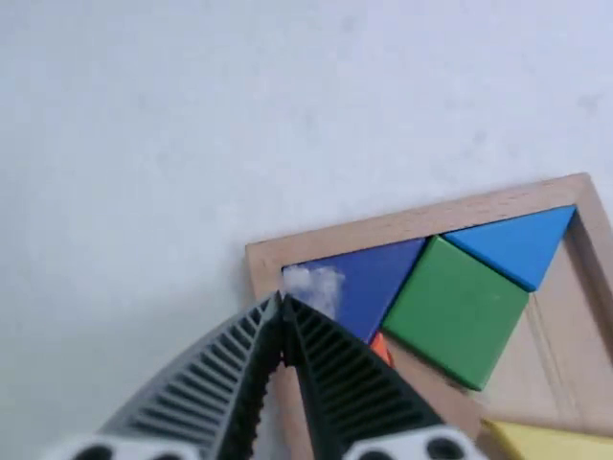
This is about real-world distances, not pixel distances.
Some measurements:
distance the point at (505, 356) to the point at (335, 259) = 62 millimeters
depth at the point at (143, 98) = 156 millimeters
the point at (144, 91) observed depth = 156 millimeters
distant one of the point at (1, 346), the point at (478, 70) = the point at (478, 70)
camera-to-point at (335, 259) distance = 135 millimeters
the point at (22, 183) range from camera = 145 millimeters
